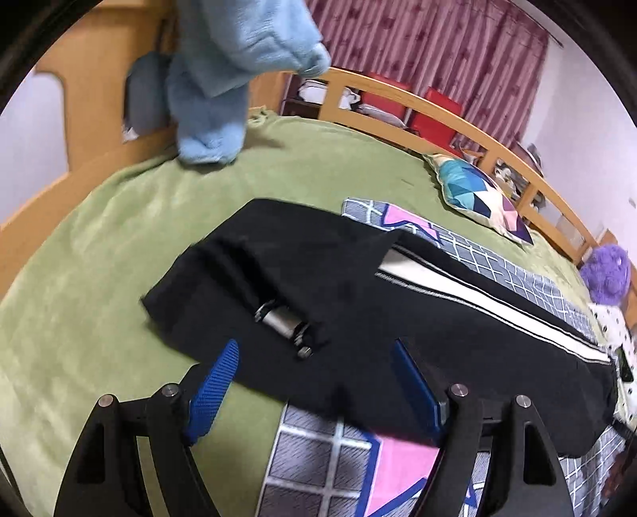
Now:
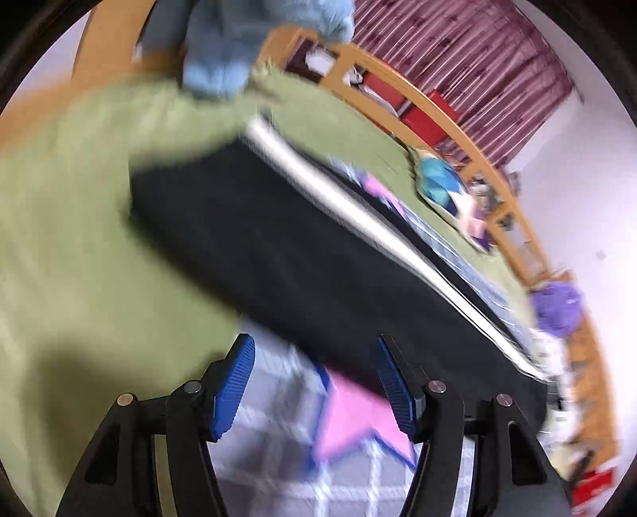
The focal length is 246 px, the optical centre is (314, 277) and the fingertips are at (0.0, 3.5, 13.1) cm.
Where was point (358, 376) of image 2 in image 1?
[408, 435]
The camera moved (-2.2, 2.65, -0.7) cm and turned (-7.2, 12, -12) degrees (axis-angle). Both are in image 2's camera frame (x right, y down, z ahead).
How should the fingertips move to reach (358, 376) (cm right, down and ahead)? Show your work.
Same point in image 1: (408, 435)
Lens distortion: too large to triangulate
Depth ≈ 17.4 cm
Right of the camera ≈ 3.3 cm
Down from the camera ≈ 7.6 cm
From the fingertips = (right, down, depth) − fingertips = (3.3, 7.6, 17.4) − (0.0, 3.5, 13.1) = (3.3, 4.1, 4.3) cm
If I closed now, would that point be between the fingertips? no
